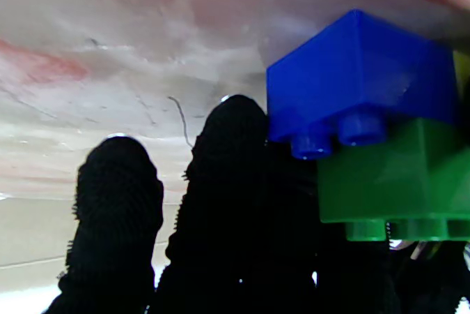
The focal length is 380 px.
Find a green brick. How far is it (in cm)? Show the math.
Location: (407, 178)
Endpoints: (408, 241), (413, 119)
Size in pixels = sqrt((413 - 408)**2 + (241 - 119)**2) = 122 px
Actual size ~ 2.6 cm
Depth = focal length * actual size / size in pixels = 380 * 2.6 / 122 = 8.1 cm
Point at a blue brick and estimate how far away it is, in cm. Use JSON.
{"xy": [357, 74], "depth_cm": 6.9}
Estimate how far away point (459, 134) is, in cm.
7.9
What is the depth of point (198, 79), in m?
0.105
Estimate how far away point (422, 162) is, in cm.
7.3
